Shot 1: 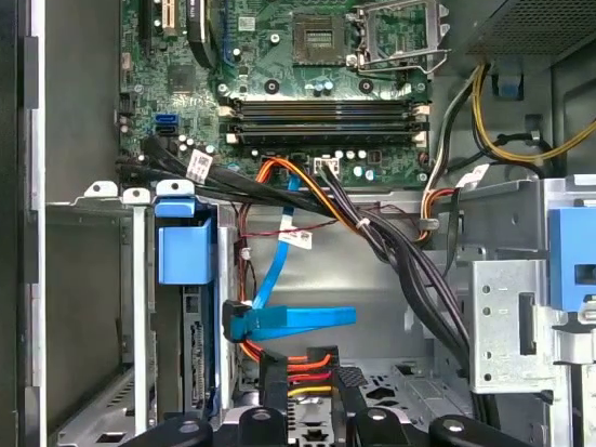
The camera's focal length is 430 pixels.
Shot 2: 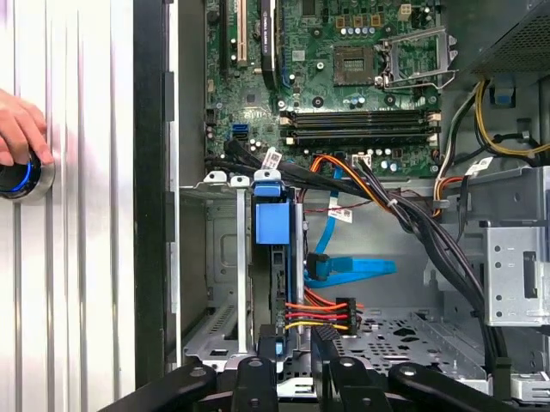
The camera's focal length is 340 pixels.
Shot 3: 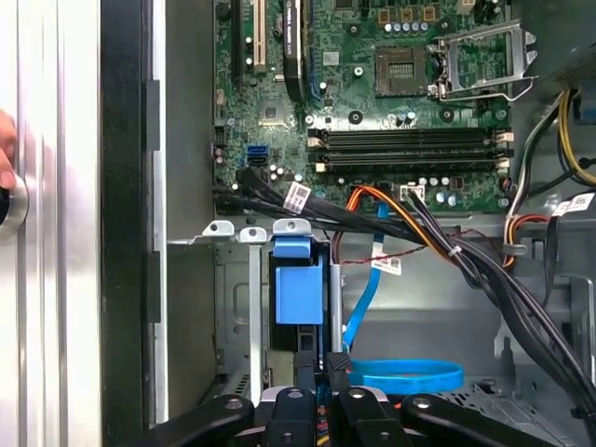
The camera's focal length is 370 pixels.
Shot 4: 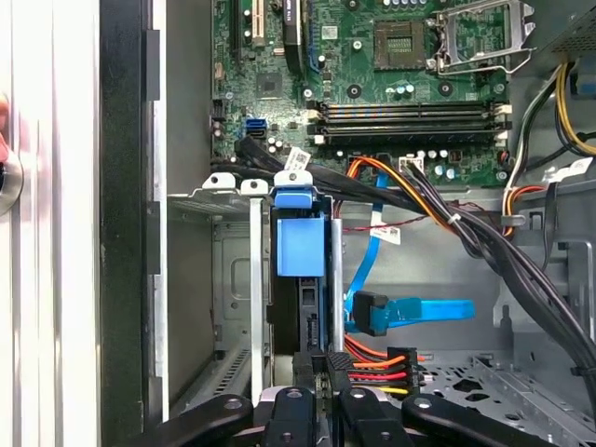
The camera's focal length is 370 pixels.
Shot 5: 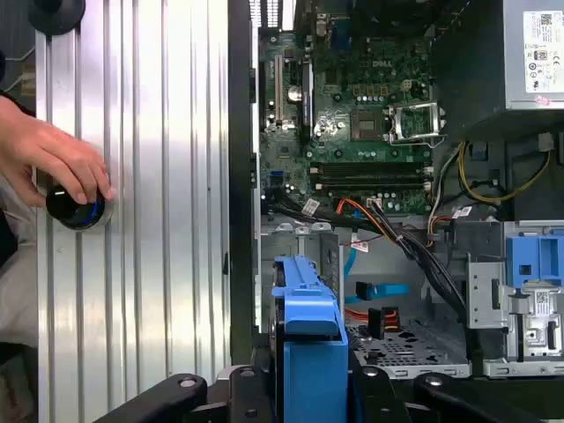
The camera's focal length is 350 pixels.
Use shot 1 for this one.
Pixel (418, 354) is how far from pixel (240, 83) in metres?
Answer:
0.268 m
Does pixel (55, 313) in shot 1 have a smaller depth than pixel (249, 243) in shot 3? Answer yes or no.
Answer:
no
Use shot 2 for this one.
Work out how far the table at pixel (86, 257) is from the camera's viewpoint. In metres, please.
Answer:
0.402 m
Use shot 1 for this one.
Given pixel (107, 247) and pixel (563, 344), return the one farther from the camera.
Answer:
pixel (107, 247)
